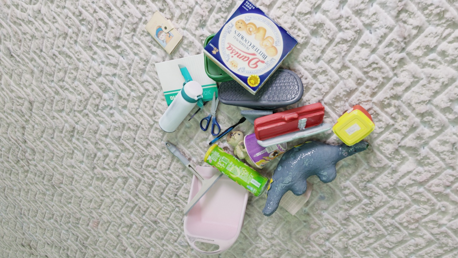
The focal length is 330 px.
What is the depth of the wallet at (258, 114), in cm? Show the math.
Opposite edges: (240, 113), (273, 113)
Actual size across the view ≈ 9.6 cm
Size in the image = 273 - 240 = 33 px
Depth = focal length × actual size / size in the image = 330 × 9.6 / 33 = 96.0 cm
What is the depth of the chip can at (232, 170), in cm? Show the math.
Opposite edges: (207, 151), (265, 189)
Actual size across the view ≈ 22.7 cm
Size in the image = √((265 - 207)² + (189 - 151)²) = 69 px
Depth = focal length × actual size / size in the image = 330 × 22.7 / 69 = 108.6 cm
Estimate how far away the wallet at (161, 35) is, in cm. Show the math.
Opposite edges: (151, 17), (176, 45)
Actual size across the view ≈ 11.7 cm
Size in the image = √((176 - 151)² + (45 - 17)²) = 38 px
Depth = focal length × actual size / size in the image = 330 × 11.7 / 38 = 101.6 cm
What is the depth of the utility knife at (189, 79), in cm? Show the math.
Opposite edges: (178, 64), (202, 108)
Actual size across the view ≈ 15.8 cm
Size in the image = √((202 - 178)² + (108 - 64)²) = 50 px
Depth = focal length × actual size / size in the image = 330 × 15.8 / 50 = 104.3 cm
